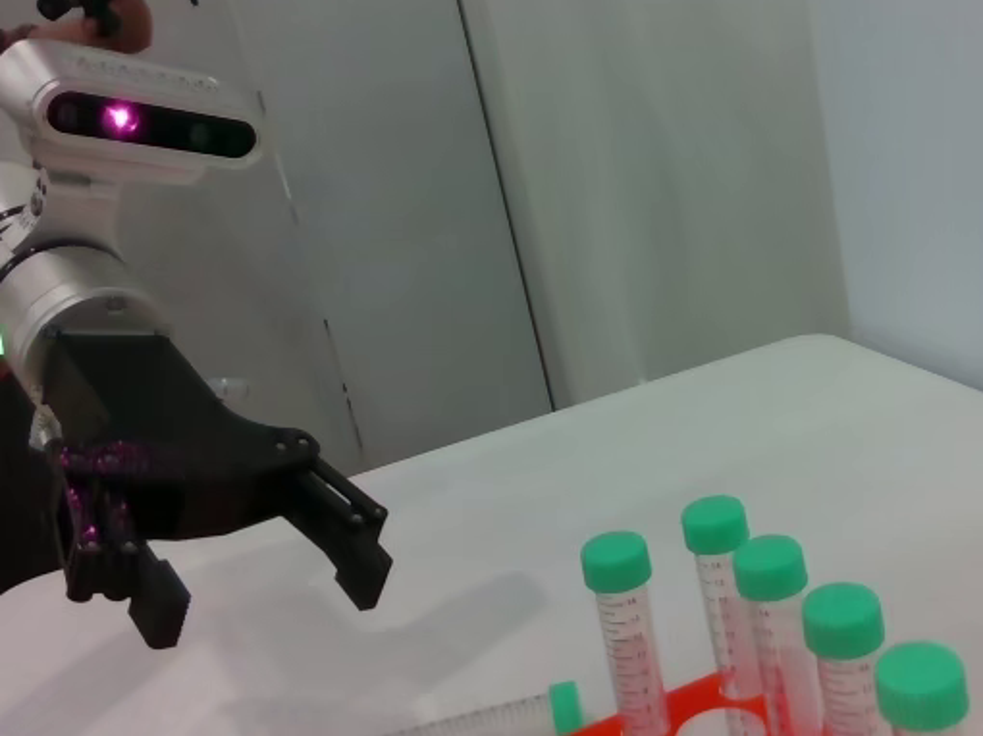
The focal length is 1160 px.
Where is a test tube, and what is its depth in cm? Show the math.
Location: (918, 677)
Edge pixels: (877, 698), (966, 698)
Size in pixels = 966 - 877 = 89 px
True size ~ 1.9 cm
Depth = focal length * true size / size in pixels = 1160 * 1.9 / 89 = 24.8 cm
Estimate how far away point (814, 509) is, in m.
0.617
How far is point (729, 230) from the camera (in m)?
1.323
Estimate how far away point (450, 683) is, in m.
0.517
